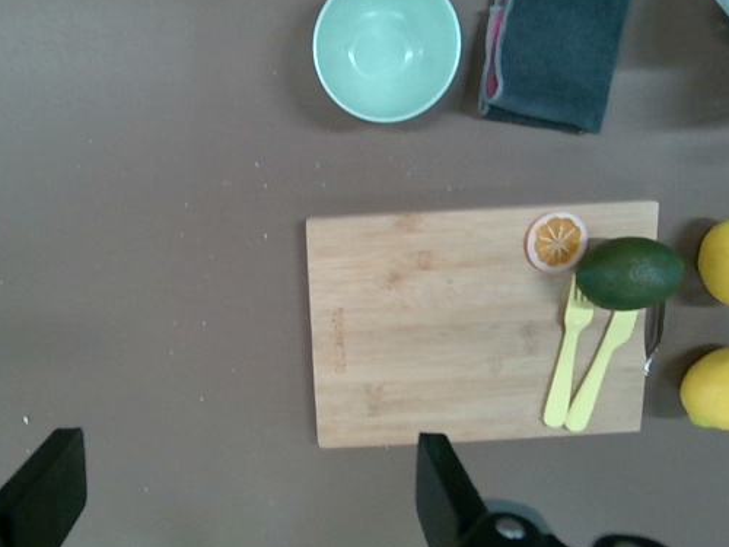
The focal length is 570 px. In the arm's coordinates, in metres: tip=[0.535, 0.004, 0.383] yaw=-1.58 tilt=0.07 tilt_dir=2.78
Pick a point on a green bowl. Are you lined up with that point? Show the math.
Green bowl: pixel (388, 34)
Where the gripper would land: (288, 229)
Gap right in the image: about 0.090 m
Gap up in the image: about 0.175 m
Image right, in the arm's axes = (cos(yaw), sin(yaw)) = (cos(-1.58), sin(-1.58)) = (-0.009, -1.000)
Image up, in the arm's axes = (-sin(yaw), cos(yaw)) = (1.000, -0.009)
Move = gap right * image right + gap up * image up = 0.090 * (-0.009, -1.000) + 0.175 * (1.000, -0.009) = (0.174, -0.092) m
New position = tip + move = (0.535, 0.004) + (0.174, -0.092) = (0.709, -0.088) m
Distance to move = sqrt(0.174^2 + (-0.092)^2) = 0.197 m
Lined up (within 0.02 m)? 0.197 >= 0.02, so no
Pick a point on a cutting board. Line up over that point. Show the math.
Cutting board: pixel (438, 324)
Where the gripper would land: (288, 229)
Gap right in the image: about 0.144 m
Gap up in the image: about -0.093 m
Image right, in the arm's axes = (cos(yaw), sin(yaw)) = (cos(-1.58), sin(-1.58)) = (-0.009, -1.000)
Image up, in the arm's axes = (-sin(yaw), cos(yaw)) = (1.000, -0.009)
Move = gap right * image right + gap up * image up = 0.144 * (-0.009, -1.000) + (-0.093) * (1.000, -0.009) = (-0.094, -0.143) m
New position = tip + move = (0.535, 0.004) + (-0.094, -0.143) = (0.441, -0.139) m
Distance to move = sqrt((-0.094)^2 + (-0.143)^2) = 0.171 m
Already lined up (within 0.02 m)? 0.171 >= 0.02, so no
